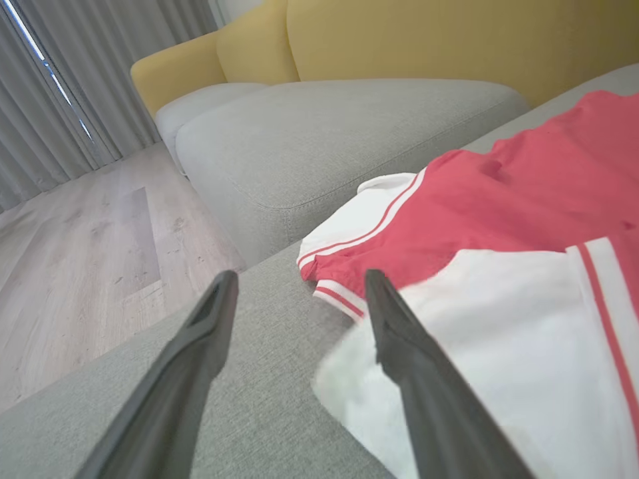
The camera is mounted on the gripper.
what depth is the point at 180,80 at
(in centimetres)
223.9 cm.
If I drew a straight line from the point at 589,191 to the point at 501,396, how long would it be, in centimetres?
17.2 cm.
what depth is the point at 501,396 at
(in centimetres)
13.3 cm.
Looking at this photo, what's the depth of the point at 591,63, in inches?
23.0 in.
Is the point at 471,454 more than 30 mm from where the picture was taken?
Yes.
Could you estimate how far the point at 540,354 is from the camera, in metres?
0.139 m.
